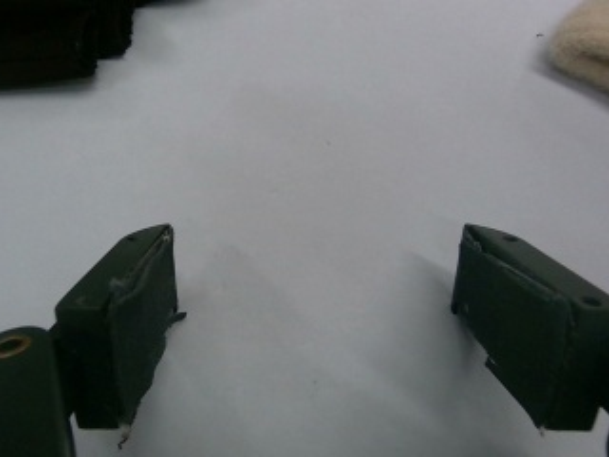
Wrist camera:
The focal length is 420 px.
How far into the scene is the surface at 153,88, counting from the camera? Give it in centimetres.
14.2 centimetres.
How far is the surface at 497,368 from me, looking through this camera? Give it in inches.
3.1 inches.
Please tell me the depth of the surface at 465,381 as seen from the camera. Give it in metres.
0.099 metres.
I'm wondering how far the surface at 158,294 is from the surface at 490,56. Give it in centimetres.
14.6 centimetres.
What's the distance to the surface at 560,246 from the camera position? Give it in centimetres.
11.9 centimetres.
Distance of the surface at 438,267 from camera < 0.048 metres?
No.
